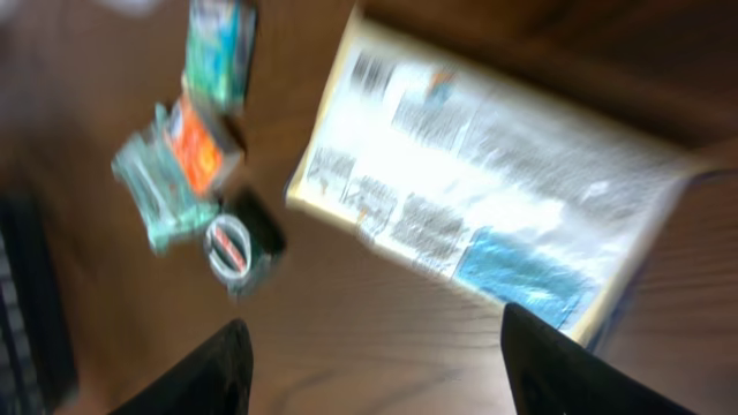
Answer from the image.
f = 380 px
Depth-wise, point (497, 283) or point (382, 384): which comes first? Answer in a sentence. Point (497, 283) is nearer.
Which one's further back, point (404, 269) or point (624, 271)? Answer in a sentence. I think point (404, 269).
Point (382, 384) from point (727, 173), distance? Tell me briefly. Roughly 9.9 inches.
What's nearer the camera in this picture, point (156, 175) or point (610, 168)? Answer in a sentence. Point (610, 168) is closest.
